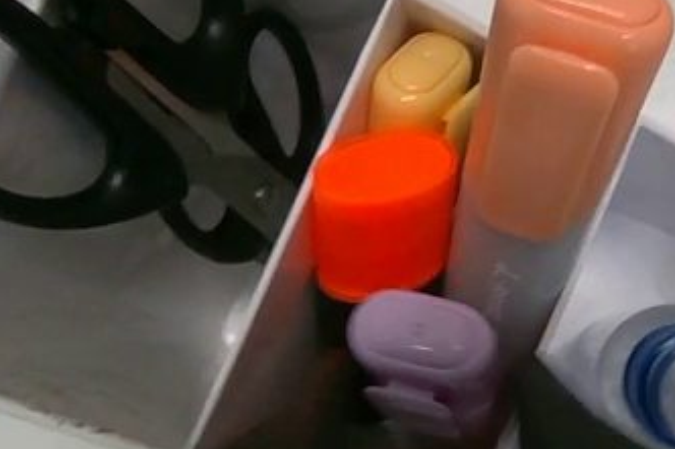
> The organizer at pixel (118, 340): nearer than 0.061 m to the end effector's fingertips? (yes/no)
no
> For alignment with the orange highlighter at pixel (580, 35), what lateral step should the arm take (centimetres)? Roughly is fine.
right: 2 cm
